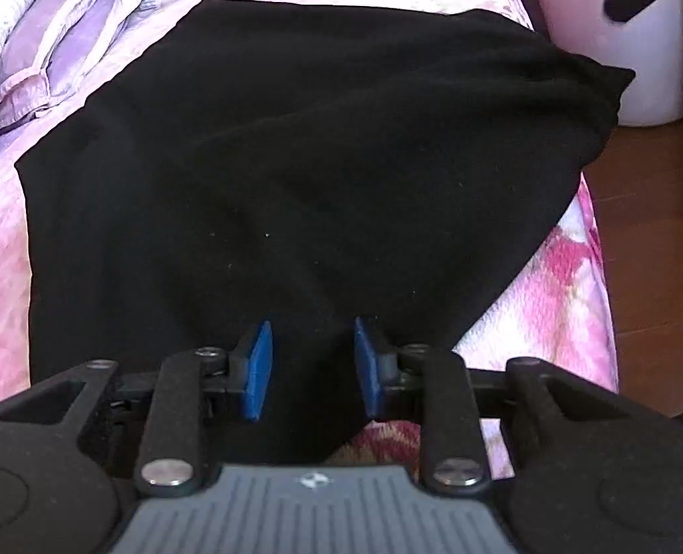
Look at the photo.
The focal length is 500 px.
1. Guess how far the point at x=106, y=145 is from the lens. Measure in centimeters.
26.5 centimeters
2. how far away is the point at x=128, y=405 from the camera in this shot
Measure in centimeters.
9.2 centimeters
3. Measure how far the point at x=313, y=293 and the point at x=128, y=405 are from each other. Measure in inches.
3.3 inches
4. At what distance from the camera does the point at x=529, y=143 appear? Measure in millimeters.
175 millimeters
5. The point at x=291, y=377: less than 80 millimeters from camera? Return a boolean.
false
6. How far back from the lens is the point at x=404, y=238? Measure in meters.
0.171 meters
